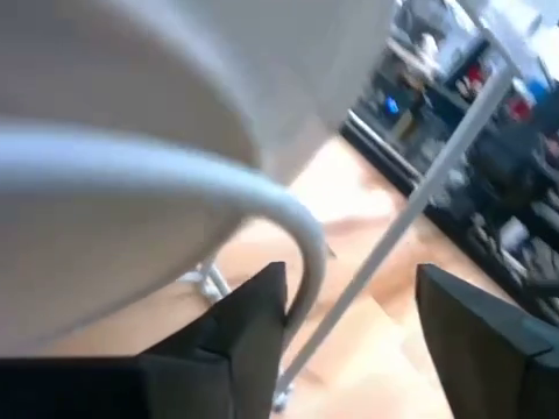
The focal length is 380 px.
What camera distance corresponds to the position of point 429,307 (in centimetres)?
9.2

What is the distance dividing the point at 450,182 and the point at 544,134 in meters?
0.137

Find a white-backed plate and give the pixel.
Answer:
(119, 70)

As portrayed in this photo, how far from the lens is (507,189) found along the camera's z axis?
499 mm

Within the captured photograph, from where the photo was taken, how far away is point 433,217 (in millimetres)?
553

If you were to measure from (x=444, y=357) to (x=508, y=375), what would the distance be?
2.4 centimetres

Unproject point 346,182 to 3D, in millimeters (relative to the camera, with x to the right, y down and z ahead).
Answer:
(91, -37, 502)

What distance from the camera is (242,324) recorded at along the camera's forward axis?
0.069 m

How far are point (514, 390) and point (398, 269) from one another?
34.4cm

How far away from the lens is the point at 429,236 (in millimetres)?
513

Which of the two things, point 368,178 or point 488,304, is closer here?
point 488,304

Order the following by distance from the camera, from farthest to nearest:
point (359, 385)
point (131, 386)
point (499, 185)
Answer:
point (499, 185) → point (359, 385) → point (131, 386)

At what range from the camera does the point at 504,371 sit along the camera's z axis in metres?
0.061

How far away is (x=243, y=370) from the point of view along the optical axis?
65mm

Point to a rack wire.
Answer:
(294, 221)

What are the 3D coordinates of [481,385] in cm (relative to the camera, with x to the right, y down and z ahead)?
(3.9, 3.4, 6.8)

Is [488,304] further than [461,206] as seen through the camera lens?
No

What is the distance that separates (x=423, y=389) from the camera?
0.863 feet

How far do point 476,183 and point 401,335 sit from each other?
315 millimetres
